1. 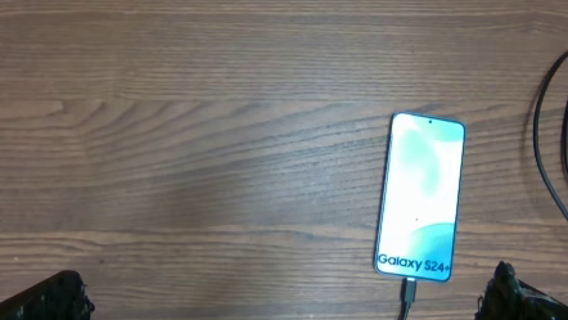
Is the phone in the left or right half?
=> right
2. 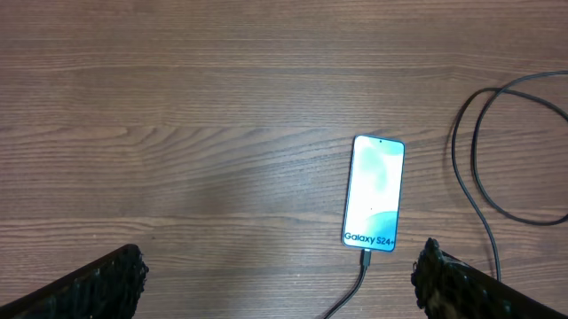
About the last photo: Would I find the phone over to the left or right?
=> right
